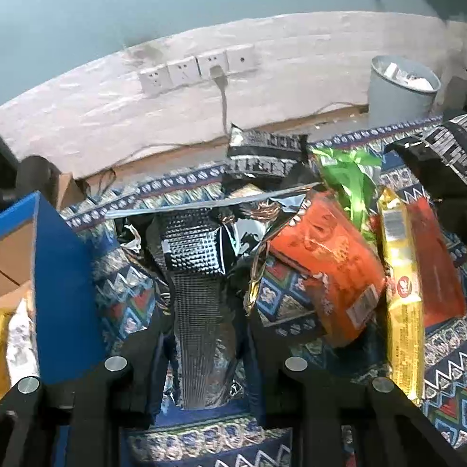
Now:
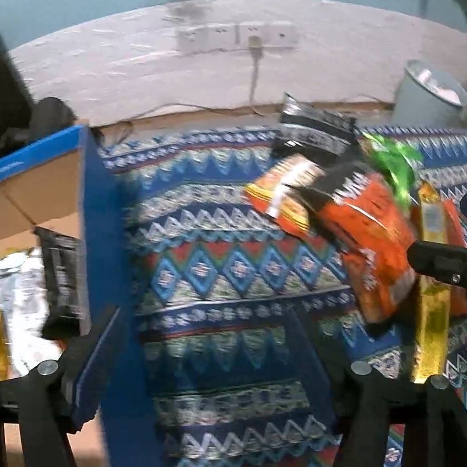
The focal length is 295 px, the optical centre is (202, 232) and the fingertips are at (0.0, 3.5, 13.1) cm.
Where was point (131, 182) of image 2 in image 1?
[97, 236]
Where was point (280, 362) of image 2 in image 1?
[245, 396]
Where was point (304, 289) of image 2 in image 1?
[266, 321]
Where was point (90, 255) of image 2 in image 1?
[41, 321]
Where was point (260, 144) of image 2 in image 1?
[212, 181]
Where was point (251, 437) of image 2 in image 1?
out of view
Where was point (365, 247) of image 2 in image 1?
[317, 272]
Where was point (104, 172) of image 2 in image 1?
[66, 232]
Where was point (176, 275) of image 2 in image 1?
[139, 322]
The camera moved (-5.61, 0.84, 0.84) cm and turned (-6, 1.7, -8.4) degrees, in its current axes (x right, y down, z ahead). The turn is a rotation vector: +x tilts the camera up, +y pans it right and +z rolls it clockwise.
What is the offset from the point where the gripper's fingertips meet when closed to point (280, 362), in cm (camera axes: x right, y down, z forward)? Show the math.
Same point in image 1: (245, 396)
Lens distortion: too large to triangulate
Depth ≈ 22.4 cm
Right of the camera ≈ 6.5 cm
Down from the camera ≈ 11.0 cm
From the fingertips = (right, down, depth) − fingertips = (6.5, 11.0, 22.4) − (0.0, 3.5, 13.1) = (6.5, 7.5, 9.3) cm
Is that point where the fingertips would close? no
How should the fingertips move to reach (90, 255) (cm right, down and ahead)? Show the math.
Same point in image 1: (41, 321)
Lens distortion: too large to triangulate
Depth ≈ 17.9 cm
Right of the camera ≈ -7.3 cm
Down from the camera ≈ 1.5 cm
From the fingertips = (right, down, depth) − fingertips = (-7.3, 1.5, 17.9) − (0.0, 3.5, 13.1) = (-7.3, -2.0, 4.8) cm
Is that point where the fingertips would close? no
